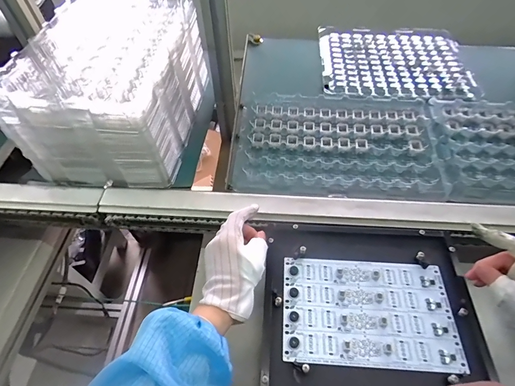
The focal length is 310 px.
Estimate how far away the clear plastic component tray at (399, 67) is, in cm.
68.9
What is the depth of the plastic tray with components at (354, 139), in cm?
54.2
